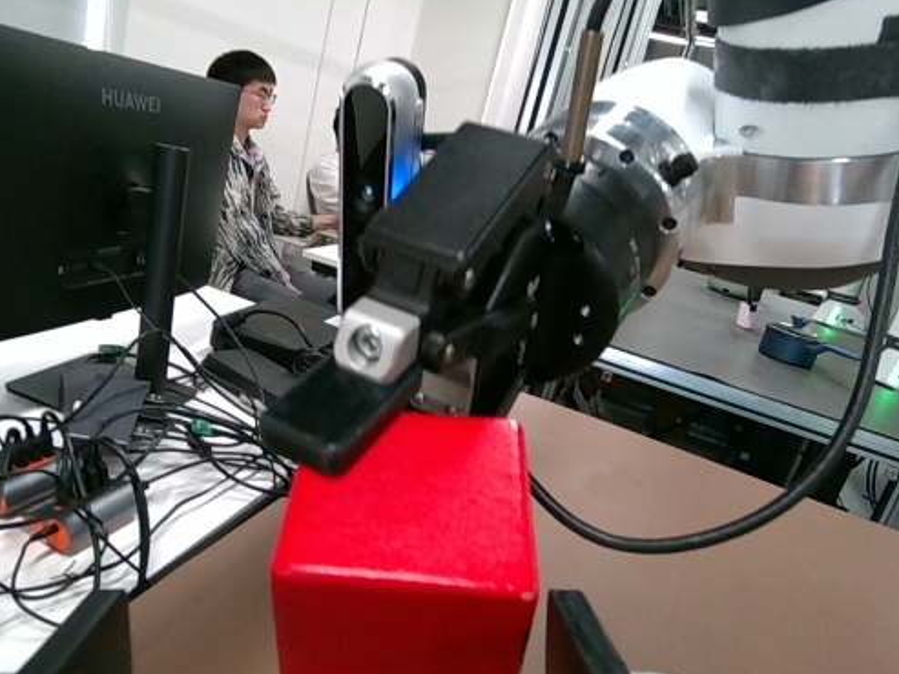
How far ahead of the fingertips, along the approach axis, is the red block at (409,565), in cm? 0.7
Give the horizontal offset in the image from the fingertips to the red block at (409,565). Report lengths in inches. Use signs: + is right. +0.6
